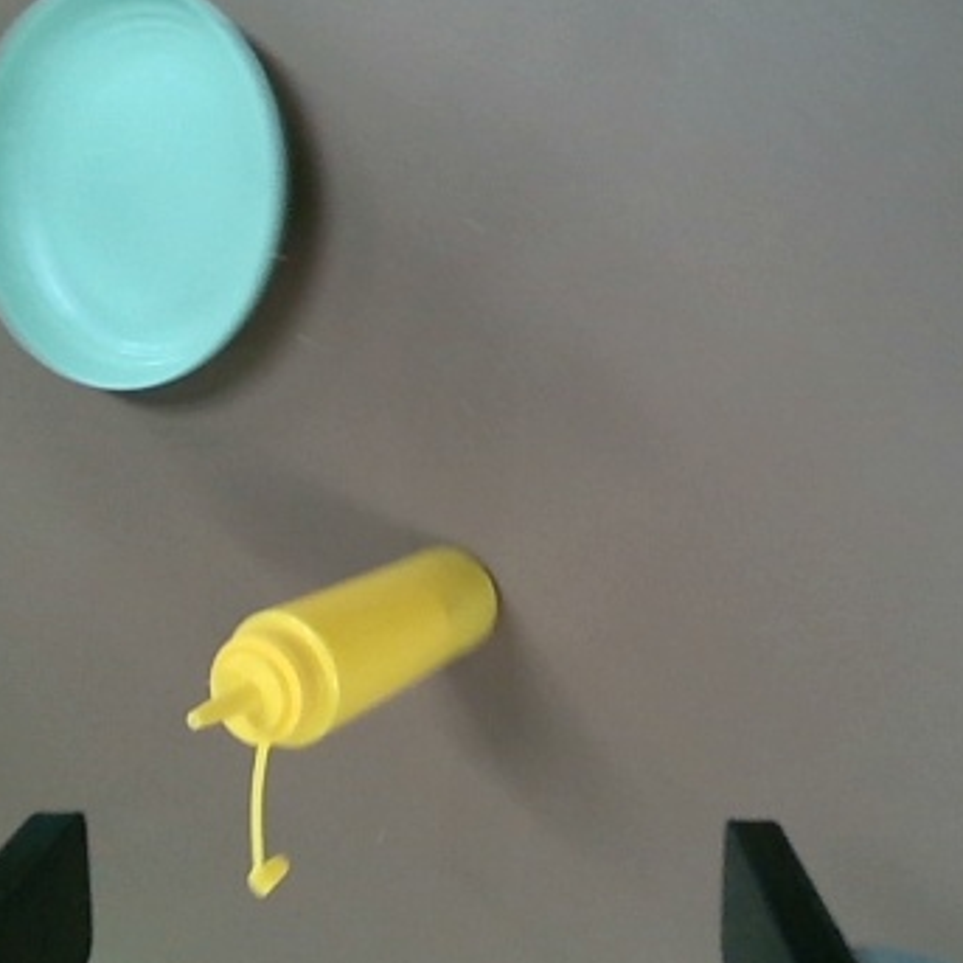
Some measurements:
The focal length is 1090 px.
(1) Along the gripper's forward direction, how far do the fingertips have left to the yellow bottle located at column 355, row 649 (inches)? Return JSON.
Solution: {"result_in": 8.5}
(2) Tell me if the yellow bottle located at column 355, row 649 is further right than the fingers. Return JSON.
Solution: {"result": false}
